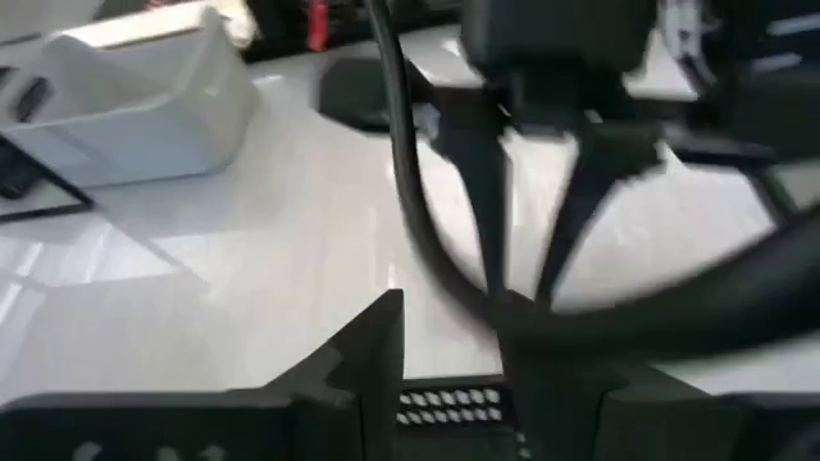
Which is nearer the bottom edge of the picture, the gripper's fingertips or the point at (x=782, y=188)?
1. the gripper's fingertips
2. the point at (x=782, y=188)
1.
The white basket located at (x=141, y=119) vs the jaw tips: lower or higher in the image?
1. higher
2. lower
1.
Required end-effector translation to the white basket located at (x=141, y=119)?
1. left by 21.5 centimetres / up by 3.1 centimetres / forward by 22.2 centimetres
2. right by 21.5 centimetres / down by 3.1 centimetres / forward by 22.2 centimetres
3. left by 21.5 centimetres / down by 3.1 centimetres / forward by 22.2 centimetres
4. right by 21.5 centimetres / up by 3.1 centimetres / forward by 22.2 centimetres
1.
